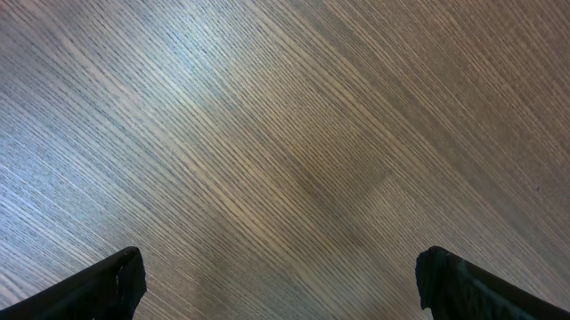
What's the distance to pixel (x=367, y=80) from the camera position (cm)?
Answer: The camera is 18.9 centimeters from pixel (x=367, y=80).
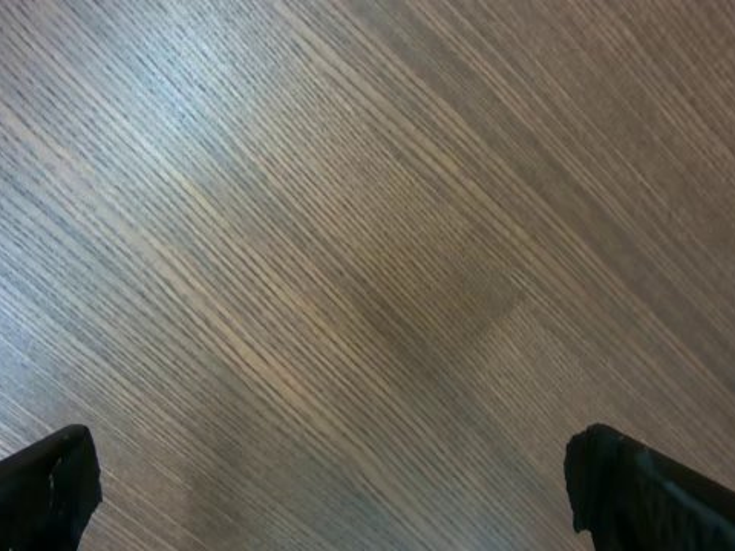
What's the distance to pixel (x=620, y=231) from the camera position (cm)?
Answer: The camera is 20.5 centimeters from pixel (x=620, y=231).
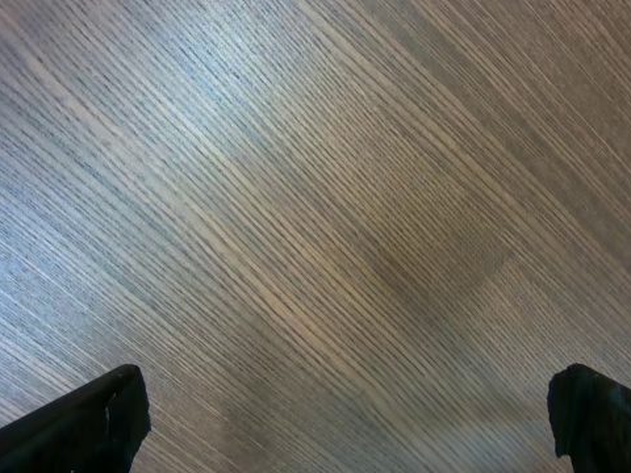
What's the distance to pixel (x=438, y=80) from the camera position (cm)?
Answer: The camera is 18.2 centimeters from pixel (x=438, y=80).
